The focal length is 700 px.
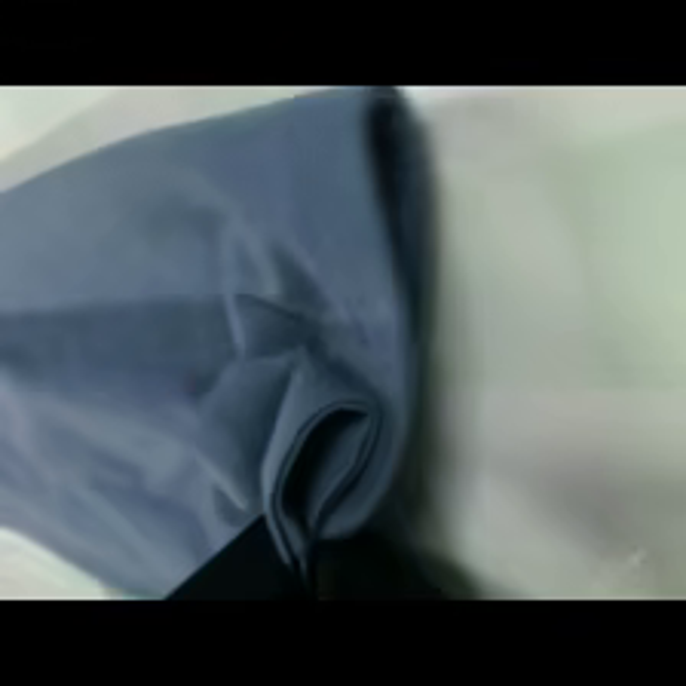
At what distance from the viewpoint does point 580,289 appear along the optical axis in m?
0.122

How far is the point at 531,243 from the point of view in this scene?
0.410 feet

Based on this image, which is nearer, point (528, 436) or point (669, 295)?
point (669, 295)

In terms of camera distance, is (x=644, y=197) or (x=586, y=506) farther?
(x=586, y=506)

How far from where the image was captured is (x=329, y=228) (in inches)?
6.11

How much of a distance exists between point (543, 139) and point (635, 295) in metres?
0.030

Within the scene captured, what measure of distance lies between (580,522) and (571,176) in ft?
0.234

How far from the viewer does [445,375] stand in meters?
0.152

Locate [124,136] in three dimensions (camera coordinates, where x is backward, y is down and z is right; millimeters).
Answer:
(-196, -68, -48)

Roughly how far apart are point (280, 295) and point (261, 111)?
0.138ft

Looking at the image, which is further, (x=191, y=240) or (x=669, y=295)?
(x=191, y=240)

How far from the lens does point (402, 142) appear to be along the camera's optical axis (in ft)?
0.443

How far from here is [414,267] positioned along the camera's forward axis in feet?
0.477

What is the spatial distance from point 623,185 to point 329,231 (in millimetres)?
63

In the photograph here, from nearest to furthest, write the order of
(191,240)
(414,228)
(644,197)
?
1. (644,197)
2. (414,228)
3. (191,240)

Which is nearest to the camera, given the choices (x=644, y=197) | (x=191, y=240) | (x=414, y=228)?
(x=644, y=197)

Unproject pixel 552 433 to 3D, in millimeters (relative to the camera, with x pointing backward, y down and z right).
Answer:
(-140, 10, 51)

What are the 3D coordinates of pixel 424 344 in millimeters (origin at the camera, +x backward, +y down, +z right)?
(-153, -8, 27)

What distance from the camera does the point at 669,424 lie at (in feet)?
0.402

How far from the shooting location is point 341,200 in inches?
5.89

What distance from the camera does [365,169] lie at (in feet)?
0.466

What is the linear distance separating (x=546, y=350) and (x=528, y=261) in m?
0.018

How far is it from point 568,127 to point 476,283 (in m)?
0.033
